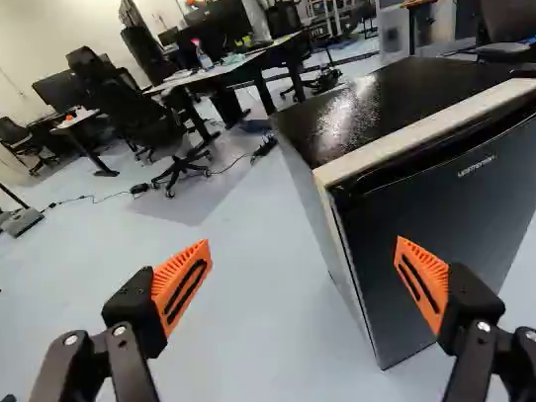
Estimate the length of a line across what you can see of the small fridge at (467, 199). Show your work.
Actual size ≈ 72.2 cm
Edges: (407, 58), (503, 283)
Size in the image = √((503 − 407)² + (283 − 58)²) = 245 px
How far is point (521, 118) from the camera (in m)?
0.362
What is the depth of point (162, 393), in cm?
92.7
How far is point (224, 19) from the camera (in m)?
2.058
